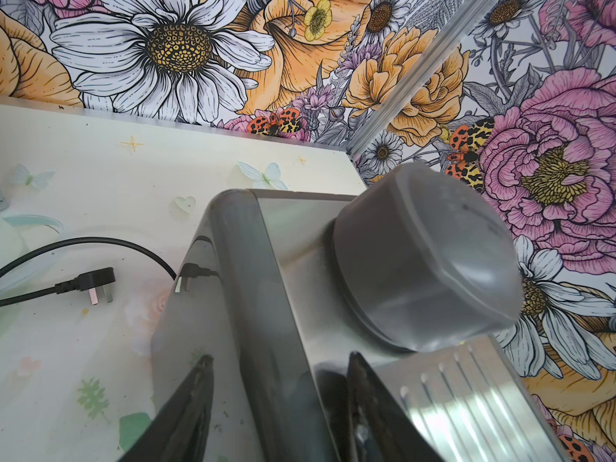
What distance is the spot at (364, 140) from the camera at? -> approx. 0.844 meters
Between the spot at (461, 307) and the spot at (457, 361), how much farther out is the latter? -> approx. 0.049 meters
What distance is the spot at (337, 382) from the camera at? -> approx. 0.100 meters
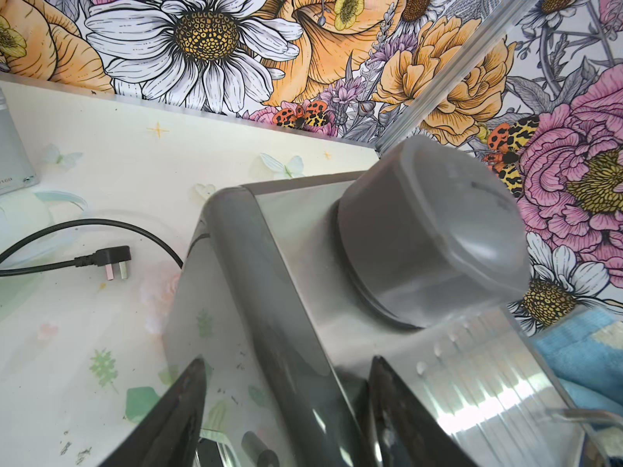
What distance is the spot at (310, 358) from the camera at? -> approx. 0.097 meters
What distance is the spot at (134, 73) from the camera at? -> approx. 0.432 meters
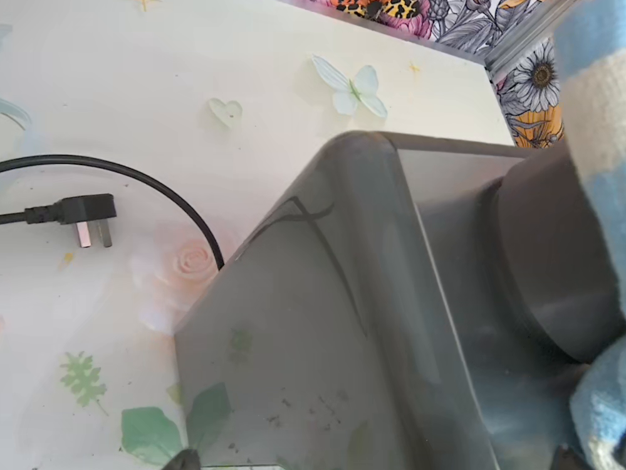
What distance is the spot at (107, 117) from the camera at? -> approx. 0.404 meters
What distance is the spot at (468, 196) from the camera at? -> approx. 0.145 meters
